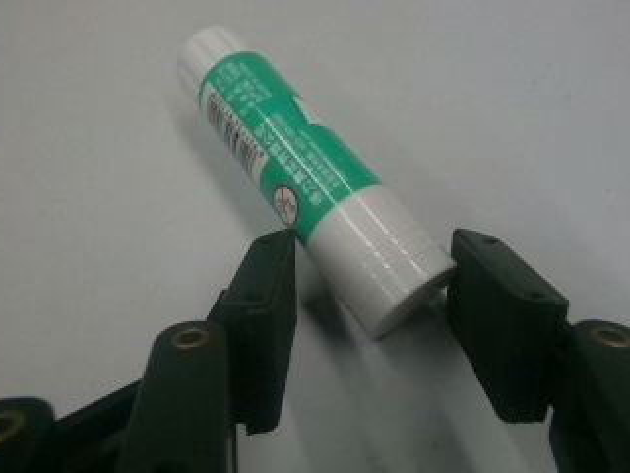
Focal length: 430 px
- proximity winner the surface at (457, 24) vs the glue stick seen at (308, 202): the glue stick seen at (308, 202)
- camera depth of the surface at (526, 450): 9.3 cm
- sensor-to-surface at (566, 73) distance: 14.8 cm
- depth of the surface at (101, 138): 13.6 cm
- Distance (the surface at (566, 401), the glue stick seen at (308, 202)): 5.6 cm
- distance camera to the surface at (566, 401): 6.4 cm
- distance between the surface at (197, 280) and the surface at (566, 73): 14.2 cm
